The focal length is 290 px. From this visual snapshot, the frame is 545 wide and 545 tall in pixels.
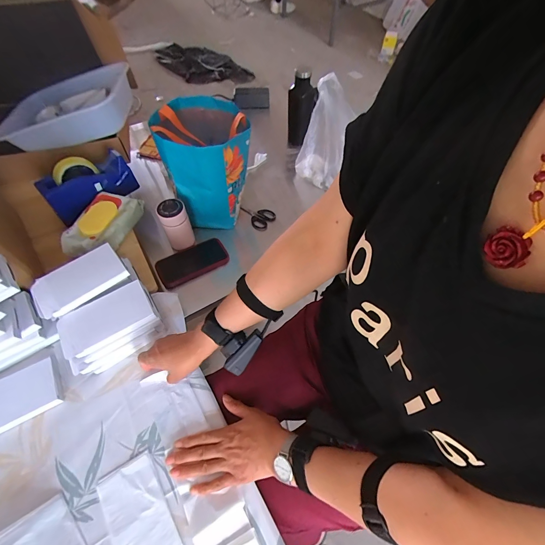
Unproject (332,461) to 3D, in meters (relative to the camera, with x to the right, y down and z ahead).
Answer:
(0.072, 0.226, 0.352)

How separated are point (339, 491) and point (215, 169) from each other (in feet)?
2.01

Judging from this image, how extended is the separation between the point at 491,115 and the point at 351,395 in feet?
1.16

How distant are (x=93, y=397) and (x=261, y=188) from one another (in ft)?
2.22

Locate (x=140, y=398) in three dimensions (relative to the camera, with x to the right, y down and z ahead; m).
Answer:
(-0.236, 0.225, 0.526)

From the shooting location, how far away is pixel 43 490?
0.46 metres

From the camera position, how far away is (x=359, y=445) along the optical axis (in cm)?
40.5

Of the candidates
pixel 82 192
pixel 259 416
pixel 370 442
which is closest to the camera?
pixel 370 442

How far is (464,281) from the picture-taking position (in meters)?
0.20

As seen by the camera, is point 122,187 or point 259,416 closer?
point 259,416

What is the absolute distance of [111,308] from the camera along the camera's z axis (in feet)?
1.78

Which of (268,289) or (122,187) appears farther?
(122,187)

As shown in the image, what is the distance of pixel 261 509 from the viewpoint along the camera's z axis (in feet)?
1.45

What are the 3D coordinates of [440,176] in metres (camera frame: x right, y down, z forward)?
(0.116, -0.066, 0.204)

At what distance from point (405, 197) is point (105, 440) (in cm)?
56.8

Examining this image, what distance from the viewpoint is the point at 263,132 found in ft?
3.75

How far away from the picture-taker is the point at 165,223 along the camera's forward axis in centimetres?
67.4

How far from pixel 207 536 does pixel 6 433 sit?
37.9 cm

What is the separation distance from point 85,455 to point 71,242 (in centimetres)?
42.3

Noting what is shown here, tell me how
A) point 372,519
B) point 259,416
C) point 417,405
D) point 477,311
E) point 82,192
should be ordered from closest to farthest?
point 477,311, point 417,405, point 372,519, point 259,416, point 82,192

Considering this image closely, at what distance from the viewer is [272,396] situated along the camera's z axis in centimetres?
52.5

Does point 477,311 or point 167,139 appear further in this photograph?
point 167,139

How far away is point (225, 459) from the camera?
0.45 m
